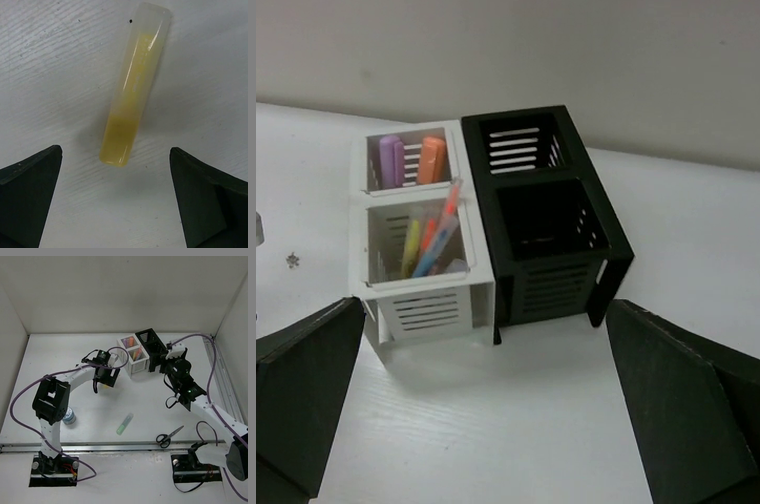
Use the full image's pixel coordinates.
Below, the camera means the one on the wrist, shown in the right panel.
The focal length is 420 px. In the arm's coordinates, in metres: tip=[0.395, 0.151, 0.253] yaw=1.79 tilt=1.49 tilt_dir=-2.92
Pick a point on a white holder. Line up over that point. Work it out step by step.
White holder: pixel (423, 309)
Where the gripper would land: (490, 449)
Error right in the picture ≈ -0.055 m
Error up in the picture ≈ 0.091 m
Picture right, in the arm's axes = (cos(yaw), sin(yaw)) = (cos(1.79), sin(1.79)) = (-0.217, 0.976)
Picture up, in the arm's axes = (-sin(yaw), cos(yaw)) = (-0.976, -0.217)
Move = error right × picture right + error up × picture up = -0.055 × (-0.217, 0.976) + 0.091 × (-0.976, -0.217) = (-0.077, -0.073) m
New position = tip + move = (0.395, 0.151) + (-0.077, -0.073) = (0.318, 0.078) m
Length of the move = √((-0.077)² + (-0.073)²) = 0.106 m
Lined up to begin with (within 0.02 m)? 0.106 ≥ 0.02, so no
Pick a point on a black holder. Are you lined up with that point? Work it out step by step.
Black holder: pixel (554, 289)
Where the gripper would land: (490, 449)
Error right in the picture ≈ 0.055 m
Error up in the picture ≈ 0.109 m
Picture right, in the arm's axes = (cos(yaw), sin(yaw)) = (cos(1.79), sin(1.79)) = (-0.217, 0.976)
Picture up, in the arm's axes = (-sin(yaw), cos(yaw)) = (-0.976, -0.217)
Move = error right × picture right + error up × picture up = 0.055 × (-0.217, 0.976) + 0.109 × (-0.976, -0.217) = (-0.118, 0.030) m
New position = tip + move = (0.395, 0.151) + (-0.118, 0.030) = (0.277, 0.181) m
Length of the move = √((-0.118)² + 0.030²) = 0.122 m
Lined up (within 0.02 m)? 0.122 ≥ 0.02, so no
